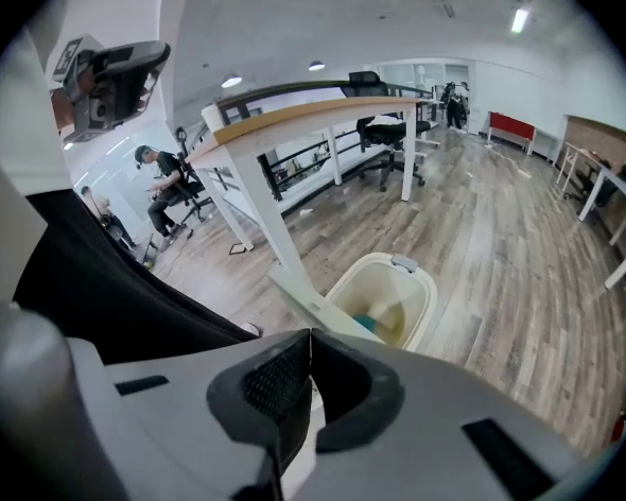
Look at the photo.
Compute the depth of the point at [419, 259] in camera coordinates.
Answer: 82 cm
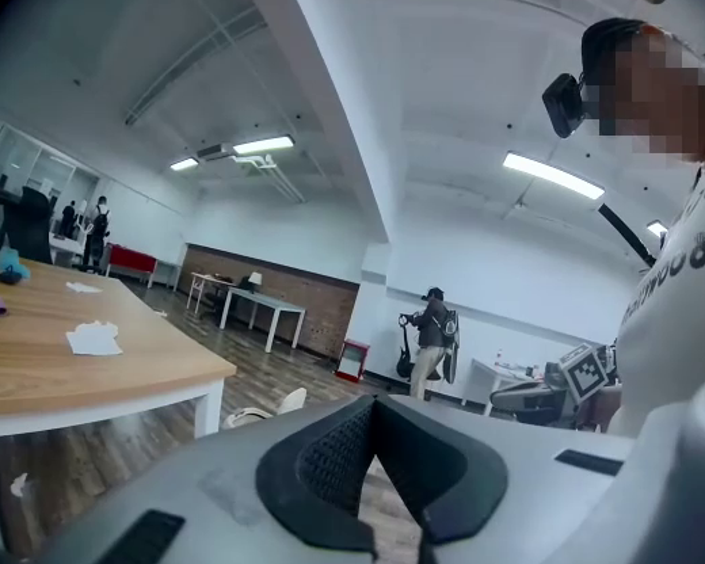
Compute the depth of the point at [273, 201] in camera coordinates.
Answer: 443 cm
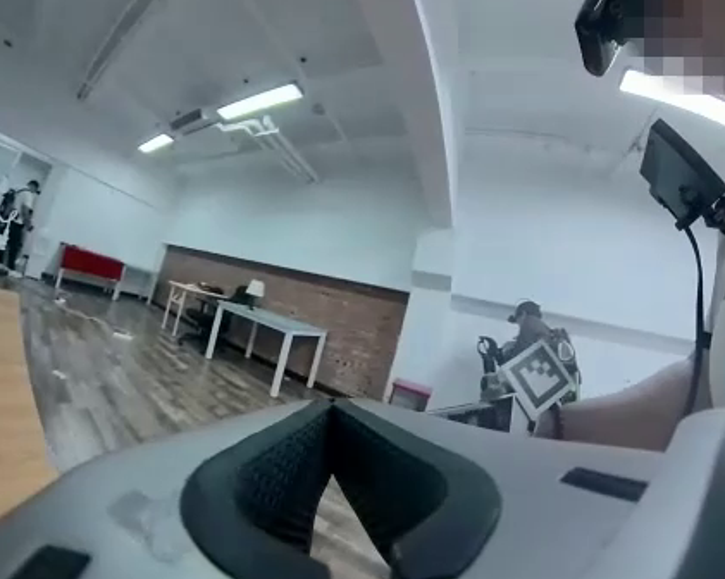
Compute the depth of the point at [412, 293] in camera coordinates.
Answer: 285 cm
